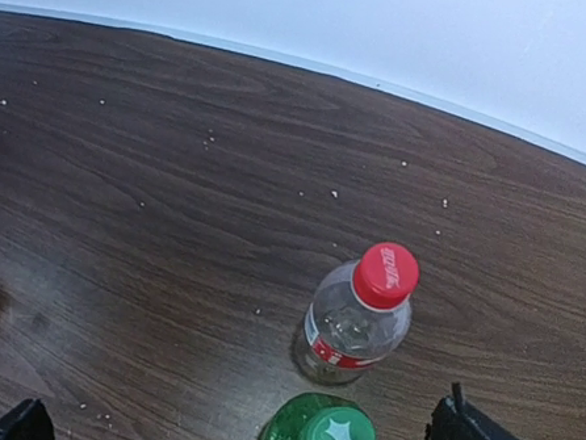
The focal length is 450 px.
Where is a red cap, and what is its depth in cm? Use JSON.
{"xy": [388, 269], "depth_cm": 20.1}
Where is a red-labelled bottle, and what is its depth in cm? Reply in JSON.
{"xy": [358, 314], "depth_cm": 22.1}
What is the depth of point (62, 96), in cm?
50.2
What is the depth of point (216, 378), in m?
0.326
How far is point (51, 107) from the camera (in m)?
0.493
